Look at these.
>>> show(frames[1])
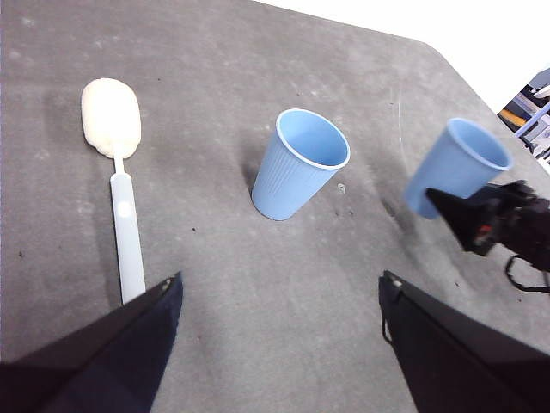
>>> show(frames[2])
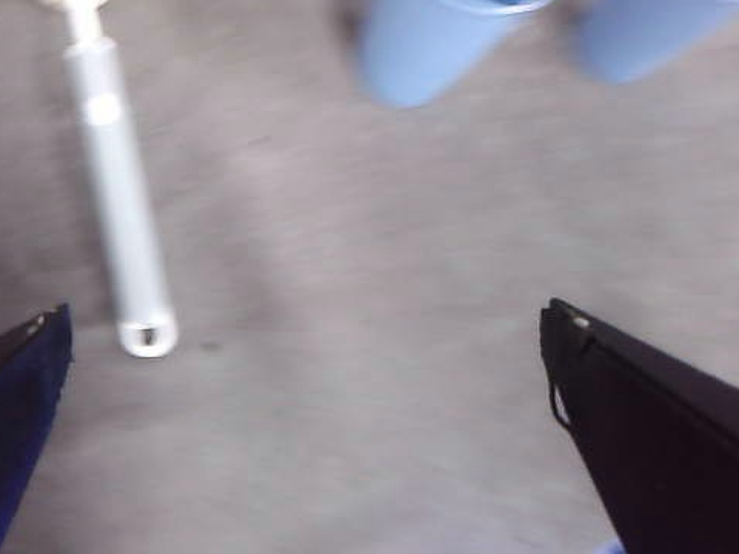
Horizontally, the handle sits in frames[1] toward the left.
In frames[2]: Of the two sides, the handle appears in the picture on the left.
